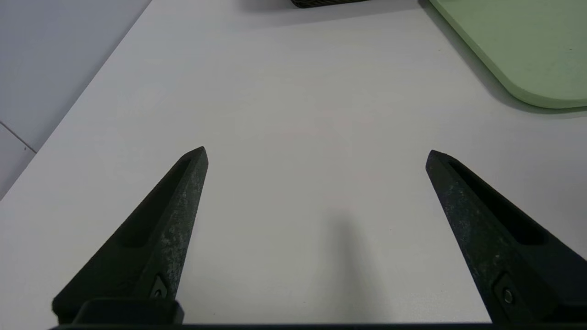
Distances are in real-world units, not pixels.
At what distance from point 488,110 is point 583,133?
0.060 meters

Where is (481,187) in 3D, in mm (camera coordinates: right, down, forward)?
(62, 7, 96)

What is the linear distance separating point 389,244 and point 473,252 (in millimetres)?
84

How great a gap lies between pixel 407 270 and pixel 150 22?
492 millimetres

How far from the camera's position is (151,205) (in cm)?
8.7

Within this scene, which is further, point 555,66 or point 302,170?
point 555,66

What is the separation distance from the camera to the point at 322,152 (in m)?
0.229

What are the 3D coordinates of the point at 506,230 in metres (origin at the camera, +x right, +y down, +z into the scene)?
(0.058, 0.017, 0.080)

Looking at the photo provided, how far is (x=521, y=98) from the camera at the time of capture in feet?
0.773

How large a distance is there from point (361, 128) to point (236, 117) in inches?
4.40

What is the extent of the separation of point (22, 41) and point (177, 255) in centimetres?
32.7

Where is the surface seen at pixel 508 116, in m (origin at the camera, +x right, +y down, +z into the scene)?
(0.169, -0.040, 0.229)

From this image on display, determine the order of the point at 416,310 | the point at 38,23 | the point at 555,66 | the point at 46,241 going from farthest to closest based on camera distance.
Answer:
the point at 38,23 → the point at 555,66 → the point at 46,241 → the point at 416,310

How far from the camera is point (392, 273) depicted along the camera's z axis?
6.41 inches

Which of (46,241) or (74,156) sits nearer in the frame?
(46,241)

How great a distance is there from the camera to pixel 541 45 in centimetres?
28.3

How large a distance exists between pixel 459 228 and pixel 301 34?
1.057ft

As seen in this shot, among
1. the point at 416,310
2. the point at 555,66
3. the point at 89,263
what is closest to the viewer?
the point at 89,263

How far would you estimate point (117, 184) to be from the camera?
23.3cm

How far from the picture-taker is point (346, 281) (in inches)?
6.42

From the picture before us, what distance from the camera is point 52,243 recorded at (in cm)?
20.5

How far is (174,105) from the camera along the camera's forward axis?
11.63 inches

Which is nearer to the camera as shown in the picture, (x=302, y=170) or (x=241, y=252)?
(x=241, y=252)
